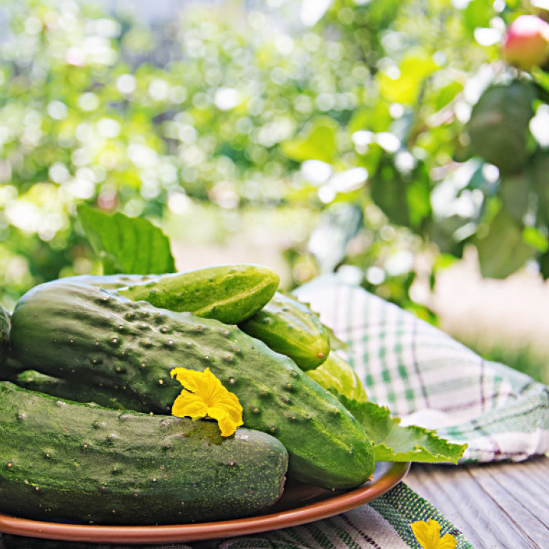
Measured point to point, the green cucumber leaf located at x=400, y=437 and the spot at x=125, y=354 are 0.120 metres apart.
Relative to the camera, the spot at x=521, y=41 sits at a depth of 0.593 metres.
The bumpy green cucumber located at x=86, y=451 is at a depth of 0.366 metres.
As for the spot at x=374, y=371 and the brown ceramic plate, the farther away is the spot at x=374, y=371.
The camera depth at the green cucumber leaf located at x=400, y=437 is 0.409 metres.
In this image, the depth of the spot at x=404, y=366 is roughly 0.541 metres.
From the look of it, the spot at x=125, y=354 is 0.391 metres from the camera.
